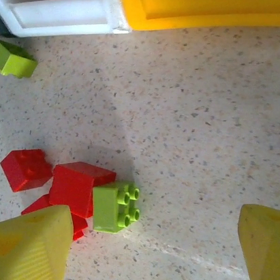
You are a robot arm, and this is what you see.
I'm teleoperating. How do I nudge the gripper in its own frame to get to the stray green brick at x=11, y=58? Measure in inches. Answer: left 5.1, up 0.6, forward 6.9
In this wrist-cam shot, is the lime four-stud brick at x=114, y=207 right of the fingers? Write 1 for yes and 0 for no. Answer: 0
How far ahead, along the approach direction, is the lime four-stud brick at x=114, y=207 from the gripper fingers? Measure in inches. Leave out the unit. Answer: 2.8
